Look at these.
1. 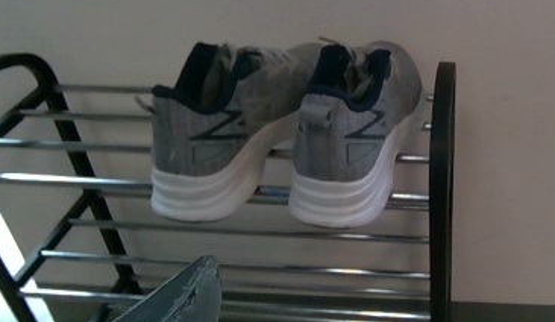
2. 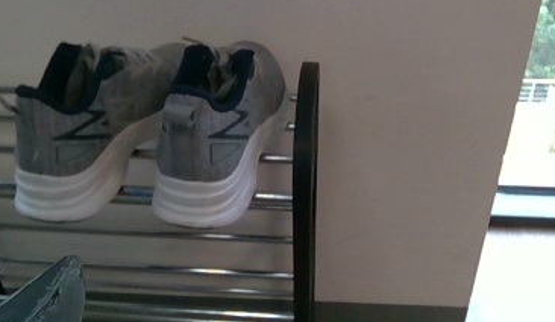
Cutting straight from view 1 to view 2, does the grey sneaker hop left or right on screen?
left
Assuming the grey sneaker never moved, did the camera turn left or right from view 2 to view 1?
left
